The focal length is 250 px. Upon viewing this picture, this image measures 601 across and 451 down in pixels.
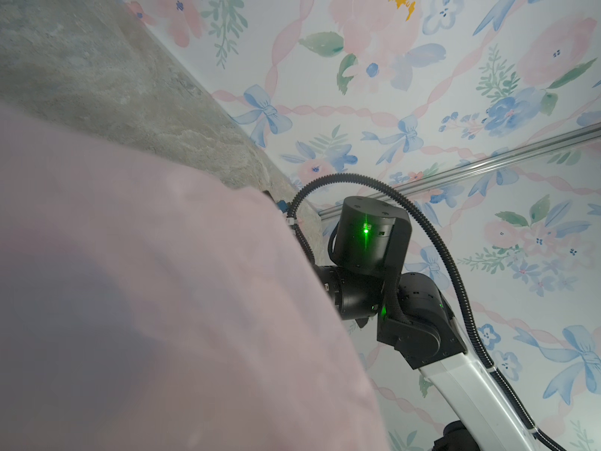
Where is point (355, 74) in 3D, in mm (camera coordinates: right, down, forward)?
(125, -316, 567)

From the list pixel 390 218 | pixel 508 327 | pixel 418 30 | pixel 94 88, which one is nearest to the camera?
pixel 390 218

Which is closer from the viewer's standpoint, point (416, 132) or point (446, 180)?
point (416, 132)

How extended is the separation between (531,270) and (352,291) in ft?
2.499

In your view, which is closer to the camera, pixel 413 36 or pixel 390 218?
pixel 390 218

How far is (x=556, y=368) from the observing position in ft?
1.911

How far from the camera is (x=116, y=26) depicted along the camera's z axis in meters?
0.398

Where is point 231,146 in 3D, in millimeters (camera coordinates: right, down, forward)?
(-153, -164, 581)

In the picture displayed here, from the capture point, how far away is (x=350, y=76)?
57.0 centimetres

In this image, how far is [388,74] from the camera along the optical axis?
0.570m

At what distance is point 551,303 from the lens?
63.3 centimetres

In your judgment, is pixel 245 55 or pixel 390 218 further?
pixel 245 55

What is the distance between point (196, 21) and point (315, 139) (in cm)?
35.9

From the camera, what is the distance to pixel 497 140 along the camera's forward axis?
2.487 ft

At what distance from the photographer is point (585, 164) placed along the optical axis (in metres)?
0.707

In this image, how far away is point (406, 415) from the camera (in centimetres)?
70.1

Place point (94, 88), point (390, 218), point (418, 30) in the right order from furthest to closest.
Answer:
point (418, 30), point (94, 88), point (390, 218)

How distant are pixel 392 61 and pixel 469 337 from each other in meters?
0.533

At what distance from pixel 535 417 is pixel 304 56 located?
0.960 m

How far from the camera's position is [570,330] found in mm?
595

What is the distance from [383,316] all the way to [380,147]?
0.634 metres

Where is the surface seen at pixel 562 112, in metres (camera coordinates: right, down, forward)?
(0.744, -0.300, 0.672)

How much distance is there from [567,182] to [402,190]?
478 millimetres
